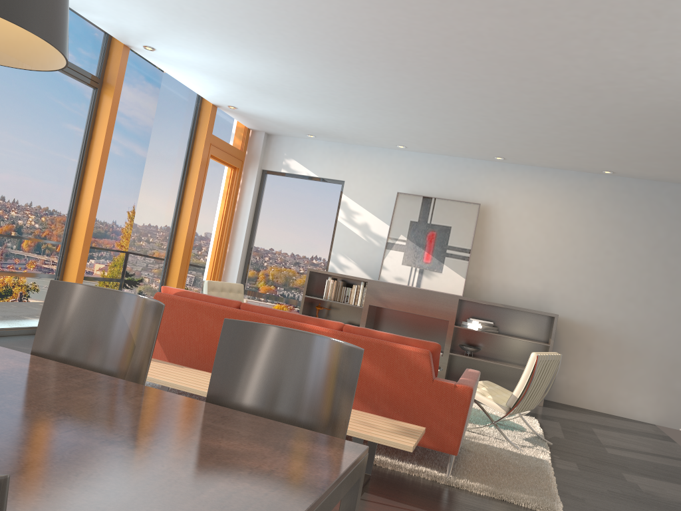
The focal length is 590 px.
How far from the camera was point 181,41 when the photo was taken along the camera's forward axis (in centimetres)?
586

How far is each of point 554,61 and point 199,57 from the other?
11.8 feet

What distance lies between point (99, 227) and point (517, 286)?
5469 mm

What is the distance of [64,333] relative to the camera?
212cm

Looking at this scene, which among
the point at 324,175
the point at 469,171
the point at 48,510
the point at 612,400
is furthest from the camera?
the point at 324,175

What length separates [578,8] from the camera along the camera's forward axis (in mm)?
3825

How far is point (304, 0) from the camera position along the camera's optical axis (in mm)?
4442

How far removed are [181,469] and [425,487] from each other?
8.70 feet

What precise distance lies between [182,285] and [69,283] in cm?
619

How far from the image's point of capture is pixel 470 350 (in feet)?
25.4

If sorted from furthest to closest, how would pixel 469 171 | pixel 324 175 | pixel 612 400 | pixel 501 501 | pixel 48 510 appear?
pixel 324 175
pixel 469 171
pixel 612 400
pixel 501 501
pixel 48 510

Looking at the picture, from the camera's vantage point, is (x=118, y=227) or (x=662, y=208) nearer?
(x=118, y=227)

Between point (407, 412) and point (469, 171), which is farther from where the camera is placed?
point (469, 171)

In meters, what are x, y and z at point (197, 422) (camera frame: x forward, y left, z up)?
(1.60, 0.39, -0.47)

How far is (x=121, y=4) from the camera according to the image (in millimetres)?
5206

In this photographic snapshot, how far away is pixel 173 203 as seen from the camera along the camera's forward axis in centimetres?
800

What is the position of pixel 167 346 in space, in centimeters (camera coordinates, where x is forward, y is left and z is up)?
(425, 124, -69)

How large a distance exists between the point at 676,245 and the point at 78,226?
24.0 ft

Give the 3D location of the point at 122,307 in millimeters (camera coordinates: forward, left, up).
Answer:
(2146, 792, -209)

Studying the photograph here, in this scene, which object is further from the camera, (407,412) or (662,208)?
(662,208)

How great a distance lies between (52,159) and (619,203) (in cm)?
694

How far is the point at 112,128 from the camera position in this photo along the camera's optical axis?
6.31 m

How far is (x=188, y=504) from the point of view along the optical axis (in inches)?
42.7
